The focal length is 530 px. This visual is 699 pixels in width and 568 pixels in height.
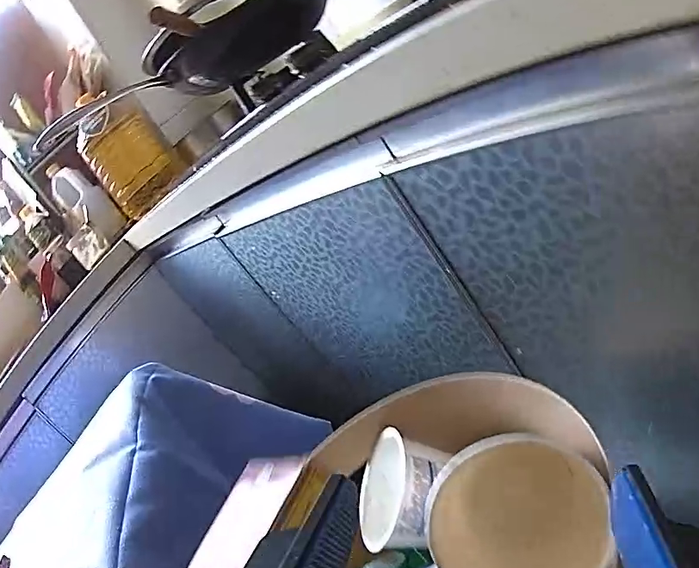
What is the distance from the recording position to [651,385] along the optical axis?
365mm

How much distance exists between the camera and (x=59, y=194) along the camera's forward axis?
47.50 inches

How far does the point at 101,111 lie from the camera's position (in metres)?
1.095

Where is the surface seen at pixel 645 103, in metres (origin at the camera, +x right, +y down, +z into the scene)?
(0.143, -0.097, 0.227)

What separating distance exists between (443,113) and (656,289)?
18.1cm

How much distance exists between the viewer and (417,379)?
64.0cm

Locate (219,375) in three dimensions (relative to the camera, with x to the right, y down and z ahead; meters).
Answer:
(-0.283, 0.185, 1.094)

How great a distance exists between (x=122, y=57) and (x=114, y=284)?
643 mm

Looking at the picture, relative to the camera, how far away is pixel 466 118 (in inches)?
12.47

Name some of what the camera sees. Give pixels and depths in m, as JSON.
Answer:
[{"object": "white cup", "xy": [392, 489], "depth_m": 0.239}, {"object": "tan cup", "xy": [521, 523], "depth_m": 0.171}]

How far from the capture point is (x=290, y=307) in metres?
0.732

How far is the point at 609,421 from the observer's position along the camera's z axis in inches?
17.22

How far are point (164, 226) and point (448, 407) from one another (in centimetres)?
63.7

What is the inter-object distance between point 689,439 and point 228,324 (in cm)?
80.4

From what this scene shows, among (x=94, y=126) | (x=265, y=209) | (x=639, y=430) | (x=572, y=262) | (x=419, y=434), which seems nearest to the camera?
(x=419, y=434)

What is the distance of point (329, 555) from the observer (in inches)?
3.79

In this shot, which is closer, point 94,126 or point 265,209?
point 265,209

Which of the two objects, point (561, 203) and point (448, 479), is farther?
point (561, 203)
